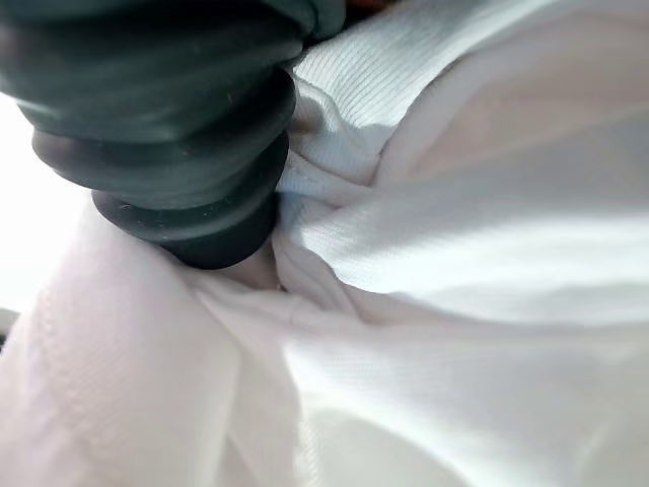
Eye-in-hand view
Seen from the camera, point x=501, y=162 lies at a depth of 0.063 metres.
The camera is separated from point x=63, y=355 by 0.066 metres.
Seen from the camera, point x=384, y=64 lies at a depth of 0.060 metres.
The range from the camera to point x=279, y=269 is 0.077 metres.
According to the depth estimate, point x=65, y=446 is 0.059 metres from the camera.
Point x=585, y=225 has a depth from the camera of 0.058 metres.
